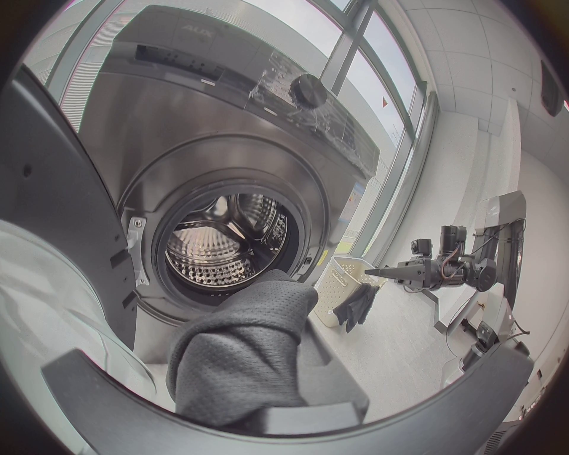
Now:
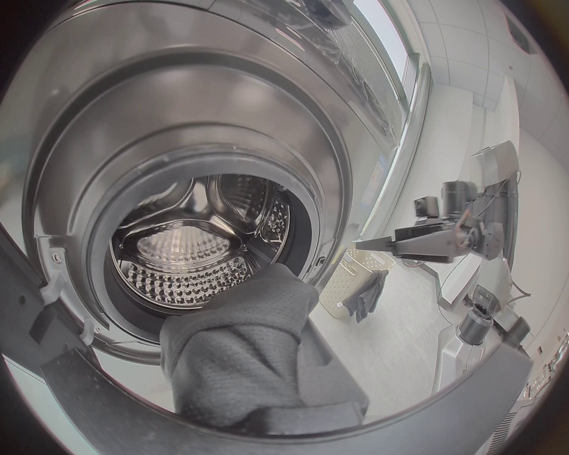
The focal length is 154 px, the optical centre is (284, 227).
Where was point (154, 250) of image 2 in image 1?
[182, 245]
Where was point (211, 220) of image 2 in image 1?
[227, 224]
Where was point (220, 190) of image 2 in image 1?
[238, 202]
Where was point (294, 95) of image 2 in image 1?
[288, 154]
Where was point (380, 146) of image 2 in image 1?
[355, 177]
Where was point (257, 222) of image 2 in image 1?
[264, 231]
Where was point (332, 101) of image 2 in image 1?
[312, 154]
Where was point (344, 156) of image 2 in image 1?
[322, 186]
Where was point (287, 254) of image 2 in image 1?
[282, 255]
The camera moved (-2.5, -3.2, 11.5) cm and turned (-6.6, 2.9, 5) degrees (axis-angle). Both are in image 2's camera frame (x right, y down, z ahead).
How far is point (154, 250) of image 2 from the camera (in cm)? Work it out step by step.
Same point in image 1: (182, 245)
Lens distortion: too large to triangulate
Depth: about 34.8 cm
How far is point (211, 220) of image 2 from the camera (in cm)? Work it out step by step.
Same point in image 1: (227, 224)
Lens distortion: small
With the camera's turn undone = (227, 224) rotated by (6.6, -2.9, -5) degrees = (217, 211)
Parallax in y = 211 - 220 = -9 px, too small to triangulate
Depth: about 43.2 cm
